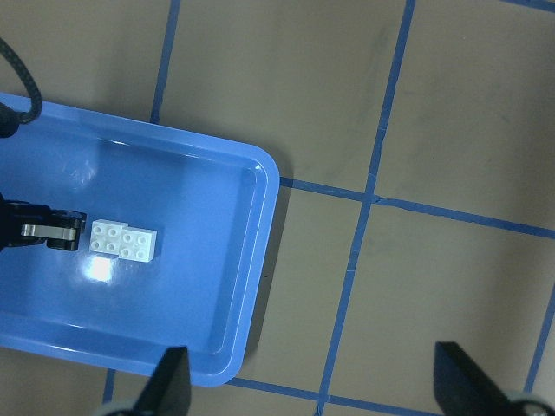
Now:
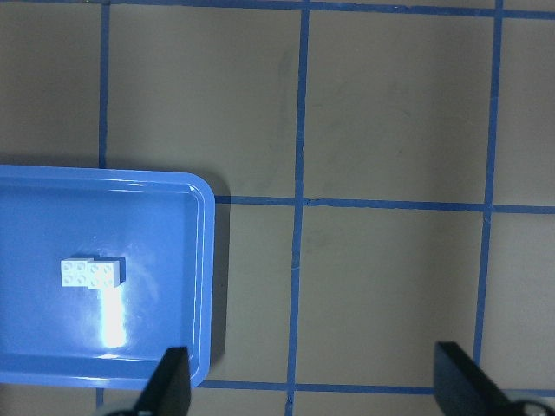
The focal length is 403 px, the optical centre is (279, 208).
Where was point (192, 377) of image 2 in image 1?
[220, 373]
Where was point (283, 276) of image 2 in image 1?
[335, 278]
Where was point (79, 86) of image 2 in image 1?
[142, 25]
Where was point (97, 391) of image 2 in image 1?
[108, 373]
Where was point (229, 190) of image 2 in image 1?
[292, 172]
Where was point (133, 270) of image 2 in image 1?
[170, 245]
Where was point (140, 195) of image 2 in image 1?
[194, 161]
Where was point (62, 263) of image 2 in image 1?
[94, 224]
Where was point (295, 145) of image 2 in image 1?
[375, 134]
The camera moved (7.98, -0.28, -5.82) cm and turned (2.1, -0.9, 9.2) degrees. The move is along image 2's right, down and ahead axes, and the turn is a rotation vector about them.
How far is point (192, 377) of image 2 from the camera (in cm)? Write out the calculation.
In image 1: (220, 373)
Lens distortion: small
Without the rotation = (220, 373) rotated by (-2.1, 0.9, -9.2) degrees = (254, 397)
Disparity in x = 254 − 192 = 62 px
Pixels from centre = 254 − 279 = -25 px
Depth = (focal length × move right − pixels from centre × move ahead) ÷ disparity = (403 × 7.98 − (-25) × (-5.82)) ÷ 62 = (3215.94 − 145.5) ÷ 62 = 3070.44 ÷ 62 = 49.5 cm
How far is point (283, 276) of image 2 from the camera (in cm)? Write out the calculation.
In image 1: (335, 278)
Lens distortion: small
Without the rotation = (335, 278) rotated by (-2.1, 0.9, -9.2) degrees = (354, 283)
Disparity in x = 354 − 283 = 71 px
Pixels from centre = 354 − 279 = 75 px
Depth = (focal length × move right − pixels from centre × move ahead) ÷ disparity = (403 × 7.98 − 75 × (-5.82)) ÷ 71 = (3215.94 − (-436.5)) ÷ 71 = 3652.44 ÷ 71 = 51.4 cm
